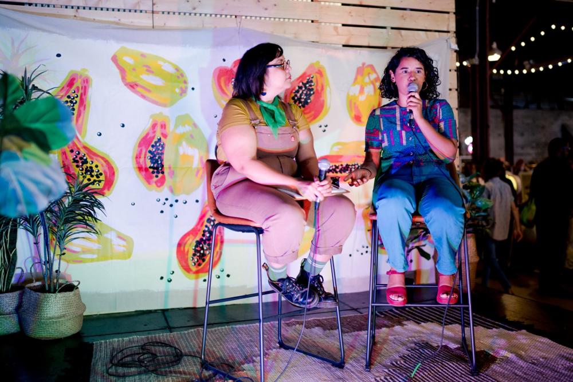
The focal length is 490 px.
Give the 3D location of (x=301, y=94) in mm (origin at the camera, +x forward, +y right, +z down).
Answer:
(3805, 118, -751)

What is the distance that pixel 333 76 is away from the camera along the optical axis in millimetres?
3885

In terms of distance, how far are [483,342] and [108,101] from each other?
282 centimetres

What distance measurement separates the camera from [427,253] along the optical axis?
13.3 ft

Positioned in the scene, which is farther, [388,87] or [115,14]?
[115,14]

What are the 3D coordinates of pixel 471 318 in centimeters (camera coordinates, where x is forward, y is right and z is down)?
(234, 88, 61)

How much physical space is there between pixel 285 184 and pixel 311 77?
5.81 ft

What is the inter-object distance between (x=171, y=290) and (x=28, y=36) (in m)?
1.94

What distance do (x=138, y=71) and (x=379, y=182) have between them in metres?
1.88

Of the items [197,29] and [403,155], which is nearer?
[403,155]

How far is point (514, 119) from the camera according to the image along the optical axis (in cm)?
1983

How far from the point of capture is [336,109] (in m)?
3.91

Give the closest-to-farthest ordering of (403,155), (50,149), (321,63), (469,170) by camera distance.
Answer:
1. (50,149)
2. (403,155)
3. (321,63)
4. (469,170)

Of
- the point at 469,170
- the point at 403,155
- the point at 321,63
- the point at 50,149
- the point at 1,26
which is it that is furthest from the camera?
the point at 469,170

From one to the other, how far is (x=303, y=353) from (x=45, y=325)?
4.94 feet

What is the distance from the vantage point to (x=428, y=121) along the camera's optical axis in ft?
8.56

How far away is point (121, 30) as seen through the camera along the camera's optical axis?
334cm

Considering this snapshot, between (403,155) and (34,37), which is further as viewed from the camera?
(34,37)

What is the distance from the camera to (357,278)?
4.02 m

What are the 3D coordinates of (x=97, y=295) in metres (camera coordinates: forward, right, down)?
(3.39, -1.30, 0.72)

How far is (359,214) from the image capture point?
4035 millimetres

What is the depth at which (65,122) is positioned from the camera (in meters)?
1.33

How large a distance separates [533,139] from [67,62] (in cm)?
2051
